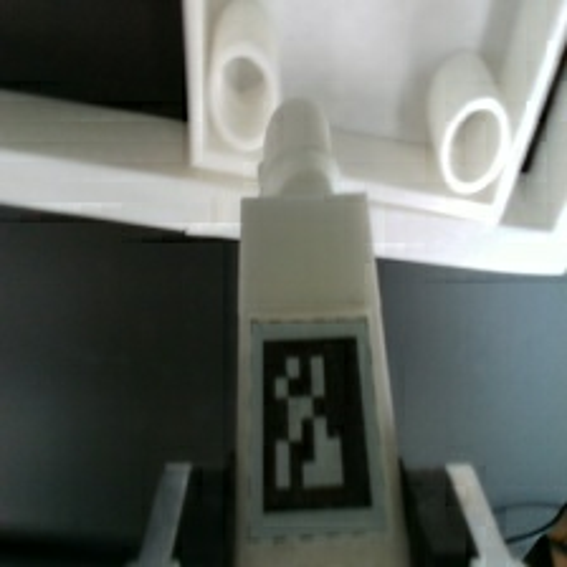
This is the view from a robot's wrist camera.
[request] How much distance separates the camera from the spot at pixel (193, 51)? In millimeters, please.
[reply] 184 millimetres
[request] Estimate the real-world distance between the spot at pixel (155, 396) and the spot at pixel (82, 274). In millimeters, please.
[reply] 87 millimetres
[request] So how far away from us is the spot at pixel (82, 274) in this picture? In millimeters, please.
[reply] 274 millimetres
